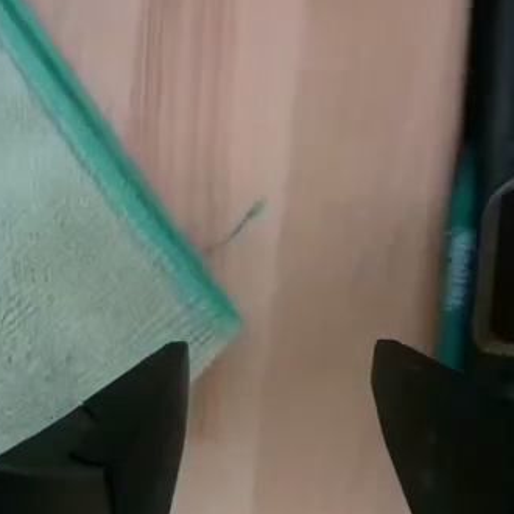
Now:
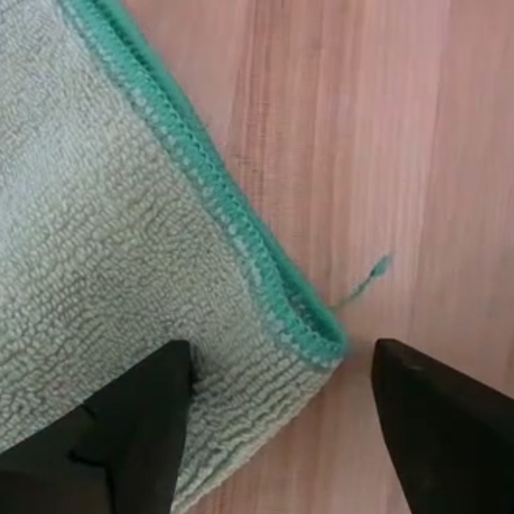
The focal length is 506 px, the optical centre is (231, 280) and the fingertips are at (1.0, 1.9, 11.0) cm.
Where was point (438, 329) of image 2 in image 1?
[302, 254]
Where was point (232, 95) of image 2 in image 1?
[131, 76]
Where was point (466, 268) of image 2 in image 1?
[322, 206]
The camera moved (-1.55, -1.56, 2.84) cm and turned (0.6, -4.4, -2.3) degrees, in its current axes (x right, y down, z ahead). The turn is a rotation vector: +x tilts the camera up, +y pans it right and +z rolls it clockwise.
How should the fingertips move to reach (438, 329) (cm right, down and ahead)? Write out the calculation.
Same point in image 1: (302, 254)
Lens distortion: small
With the camera's turn undone = (302, 254) rotated by (-0.6, 4.4, 2.3) degrees = (343, 263)
Shift in x = 343 - 438 = -95 px
Pixels from centre = 343 - 231 = 112 px
Depth = (focal length * move right - pixels from centre * move ahead) / shift = (506 * (-1.55) - 112 * 2.84) / (-95) = (-784.3 - 318.08) / (-95) = -1102.38 / (-95) = 11.6 cm
Right of the camera = (x - centre x) * depth / focal length = (438 - 231) * 11.6 / 506 = 4.7 cm
Down from the camera = (y - centre y) * depth / focal length = (329 - 280) * 11.6 / 506 = 1.1 cm
Offset = (right, down, depth) - fingertips = (4.7, 1.1, 11.6) - (1.0, 1.9, 11.0) = (3.7, -0.8, 0.6) cm
Between the fingers? maybe
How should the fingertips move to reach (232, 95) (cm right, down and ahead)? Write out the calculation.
Same point in image 1: (131, 76)
Lens distortion: small
With the camera's turn undone = (131, 76) rotated by (-0.6, 4.4, 2.3) degrees = (179, 81)
Shift in x = 179 - 232 = -53 px
Pixels from centre = 179 - 231 = -52 px
Depth = (focal length * move right - pixels from centre * move ahead) / shift = (506 * (-1.55) - (-52) * 2.84) / (-53) = (-784.3 - (-147.68)) / (-53) = -636.62 / (-53) = 12.0 cm
Right of the camera = (x - centre x) * depth / focal length = (232 - 231) * 12.0 / 506 = 0.0 cm
Down from the camera = (y - centre y) * depth / focal length = (95 - 280) * 12.0 / 506 = -4.4 cm
Offset = (right, down, depth) - fingertips = (0.0, -4.4, 12.0) - (1.0, 1.9, 11.0) = (-1.0, -6.3, 1.0) cm
Between the fingers? no
